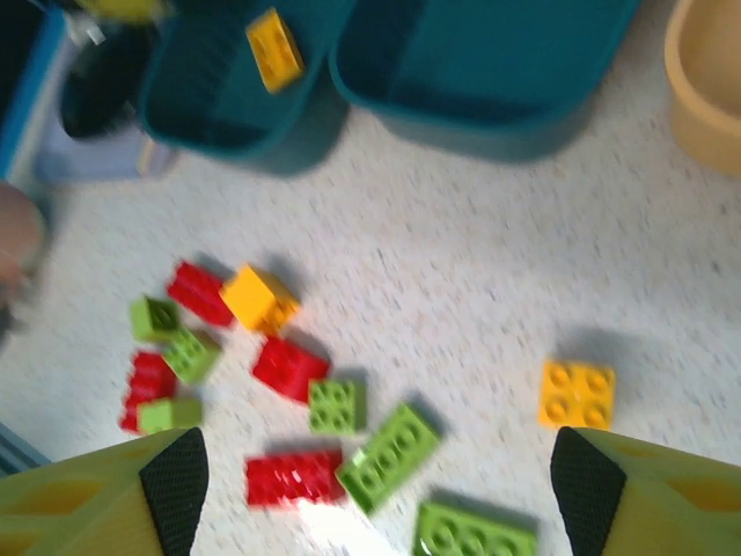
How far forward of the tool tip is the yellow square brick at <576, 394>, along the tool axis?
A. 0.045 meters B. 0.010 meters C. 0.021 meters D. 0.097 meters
D. 0.097 meters
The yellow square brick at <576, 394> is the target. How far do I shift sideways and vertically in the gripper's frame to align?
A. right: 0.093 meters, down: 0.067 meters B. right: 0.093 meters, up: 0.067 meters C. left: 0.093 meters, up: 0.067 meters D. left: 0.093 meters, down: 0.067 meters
A. right: 0.093 meters, down: 0.067 meters
